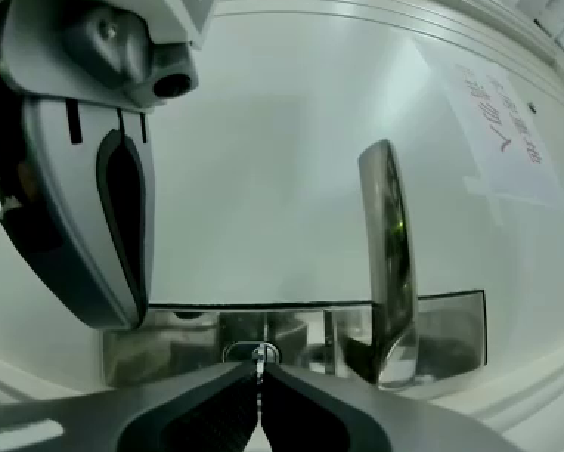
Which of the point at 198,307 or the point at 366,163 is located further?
the point at 198,307

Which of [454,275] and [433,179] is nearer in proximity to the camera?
[454,275]

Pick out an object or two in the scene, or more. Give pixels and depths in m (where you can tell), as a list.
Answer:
- keyhole (251, 355)
- lever handle (387, 251): 0.102 m

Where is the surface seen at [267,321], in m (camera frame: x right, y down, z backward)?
(-0.009, 0.064, -0.141)

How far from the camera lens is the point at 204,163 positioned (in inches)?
7.37

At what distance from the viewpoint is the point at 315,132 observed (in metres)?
0.204

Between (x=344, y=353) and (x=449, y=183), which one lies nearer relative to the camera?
(x=344, y=353)

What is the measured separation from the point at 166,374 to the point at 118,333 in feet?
0.161

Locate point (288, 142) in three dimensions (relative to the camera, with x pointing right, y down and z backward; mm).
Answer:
(6, -76, -198)

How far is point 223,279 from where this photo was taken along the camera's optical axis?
0.158 meters

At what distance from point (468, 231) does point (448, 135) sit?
113mm

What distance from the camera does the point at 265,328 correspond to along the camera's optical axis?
0.454 ft

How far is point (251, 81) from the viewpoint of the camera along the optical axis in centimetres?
22.0

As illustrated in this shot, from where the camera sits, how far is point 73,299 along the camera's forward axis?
0.065m

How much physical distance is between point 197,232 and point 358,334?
0.142 meters

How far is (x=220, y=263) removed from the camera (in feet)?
0.532

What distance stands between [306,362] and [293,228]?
99mm

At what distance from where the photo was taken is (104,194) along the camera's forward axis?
0.220 feet
